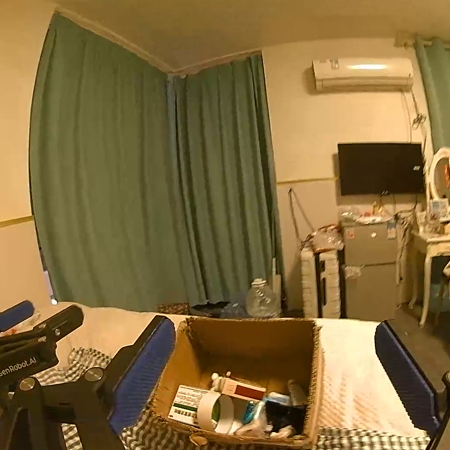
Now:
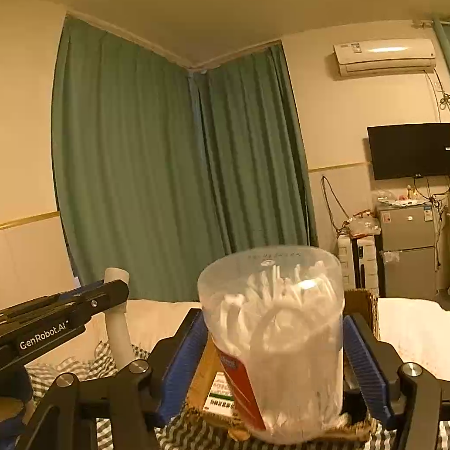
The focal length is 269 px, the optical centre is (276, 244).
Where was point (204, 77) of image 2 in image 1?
[183, 82]
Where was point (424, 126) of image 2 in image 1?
[394, 144]
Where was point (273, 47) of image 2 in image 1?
[252, 57]
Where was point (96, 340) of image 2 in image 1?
[69, 347]
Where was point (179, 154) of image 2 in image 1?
[151, 160]
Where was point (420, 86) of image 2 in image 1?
[395, 105]
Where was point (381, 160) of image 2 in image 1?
[349, 176]
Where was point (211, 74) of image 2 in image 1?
[189, 80]
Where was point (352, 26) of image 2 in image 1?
[333, 41]
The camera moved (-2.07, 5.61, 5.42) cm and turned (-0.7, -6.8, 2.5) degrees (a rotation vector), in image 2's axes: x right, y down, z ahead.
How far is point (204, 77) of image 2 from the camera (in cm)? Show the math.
Match in image 1: (183, 82)
Lens distortion: too large to triangulate
Depth by eye ≈ 223.1 cm
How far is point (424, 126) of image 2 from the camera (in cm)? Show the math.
Match in image 1: (394, 144)
Lens distortion: too large to triangulate
Depth by eye ≈ 172.5 cm
